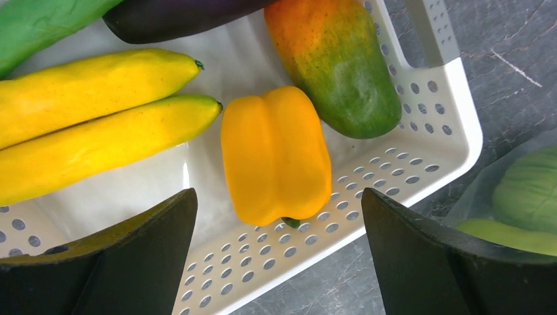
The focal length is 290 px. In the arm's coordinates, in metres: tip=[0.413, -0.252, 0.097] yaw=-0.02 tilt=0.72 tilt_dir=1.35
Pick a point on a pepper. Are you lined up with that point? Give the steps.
Pepper: at (275, 152)
Spot straight below the gripper: (275, 187)
Gap right in the picture ≈ 0.001 m
Gap up in the picture ≈ 0.020 m
Picture right, in the arm's axes = (cos(yaw), sin(yaw)) = (cos(-0.02), sin(-0.02)) = (1.000, -0.020)
Picture up, in the arm's axes = (-sin(yaw), cos(yaw)) = (0.020, 1.000)
Move = gap right × picture right + gap up × picture up = 0.001 × (1.000, -0.020) + 0.020 × (0.020, 1.000) = (0.001, 0.020) m
Goal = tip + move = (0.413, -0.252) + (0.001, 0.020) = (0.414, -0.232) m
Length of the move = √(0.001² + 0.020²) = 0.02002 m
Lined up (within 0.02 m)? 0.02002 ≥ 0.02, so no
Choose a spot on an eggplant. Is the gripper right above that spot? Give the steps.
Eggplant: at (144, 21)
Spot straight below the gripper: (275, 187)
Gap right in the picture ≈ -0.070 m
Gap up in the picture ≈ 0.093 m
Picture right, in the arm's axes = (cos(yaw), sin(yaw)) = (cos(-0.02), sin(-0.02)) = (1.000, -0.020)
Picture up, in the arm's axes = (-sin(yaw), cos(yaw)) = (0.020, 1.000)
Move = gap right × picture right + gap up × picture up = -0.070 × (1.000, -0.020) + 0.093 × (0.020, 1.000) = (-0.068, 0.094) m
Goal = tip + move = (0.413, -0.252) + (-0.068, 0.094) = (0.345, -0.158) m
Length of the move = √((-0.068)² + 0.094²) = 0.116 m
Lined up (within 0.02 m)? 0.116 ≥ 0.02, so no
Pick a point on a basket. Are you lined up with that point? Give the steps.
Basket: at (244, 257)
Spot straight below the gripper: (275, 187)
Gap right in the picture ≈ -0.018 m
Gap up in the picture ≈ -0.052 m
Picture right, in the arm's axes = (cos(yaw), sin(yaw)) = (cos(-0.02), sin(-0.02)) = (1.000, -0.020)
Picture up, in the arm's axes = (-sin(yaw), cos(yaw)) = (0.020, 1.000)
Move = gap right × picture right + gap up × picture up = -0.018 × (1.000, -0.020) + (-0.052) × (0.020, 1.000) = (-0.019, -0.052) m
Goal = tip + move = (0.413, -0.252) + (-0.019, -0.052) = (0.394, -0.304) m
Length of the move = √((-0.019)² + (-0.052)²) = 0.055 m
Lined up (within 0.02 m)? 0.055 ≥ 0.02, so no
